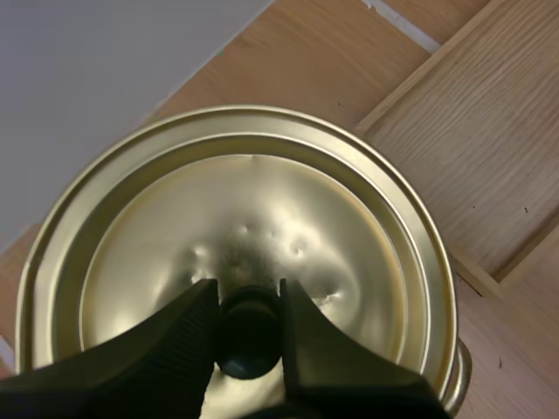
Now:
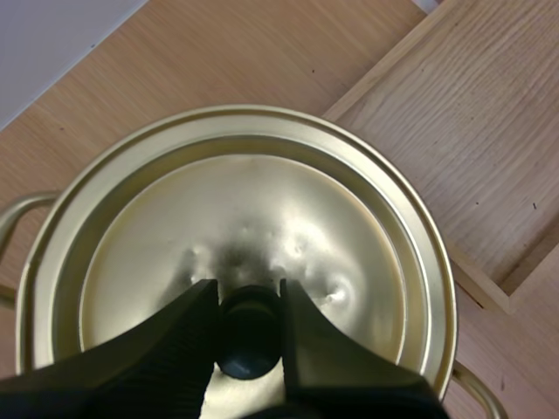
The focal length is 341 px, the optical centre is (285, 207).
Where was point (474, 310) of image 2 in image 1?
[474, 298]
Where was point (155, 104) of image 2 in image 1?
hidden
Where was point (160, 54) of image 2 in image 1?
[221, 94]
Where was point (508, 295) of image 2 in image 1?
[499, 282]
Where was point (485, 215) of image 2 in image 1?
[481, 217]
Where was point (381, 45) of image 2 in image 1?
[393, 81]
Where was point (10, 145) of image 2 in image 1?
hidden
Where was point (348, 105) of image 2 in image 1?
[363, 129]
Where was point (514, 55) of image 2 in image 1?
[506, 85]
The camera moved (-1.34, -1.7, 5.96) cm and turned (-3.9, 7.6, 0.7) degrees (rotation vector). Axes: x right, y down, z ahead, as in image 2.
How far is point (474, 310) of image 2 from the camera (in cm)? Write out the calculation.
Same point in image 1: (474, 298)
Lens distortion: small
Corrected for the turn = (474, 298) rotated by (3.9, -7.6, -0.7) degrees = (417, 267)
Disparity in x = 417 - 474 = -57 px
Pixels from centre = 417 - 285 = 132 px
Depth = (focal length * move right - pixels from centre * move ahead) / disparity = (341 * (-1.34) - 132 * 5.96) / (-57) = (-456.94 - 786.72) / (-57) = -1243.66 / (-57) = 21.8 cm
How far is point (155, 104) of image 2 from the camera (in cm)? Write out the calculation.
Same point in image 1: hidden, so can't triangulate
Depth by eye ~ 22.8 cm
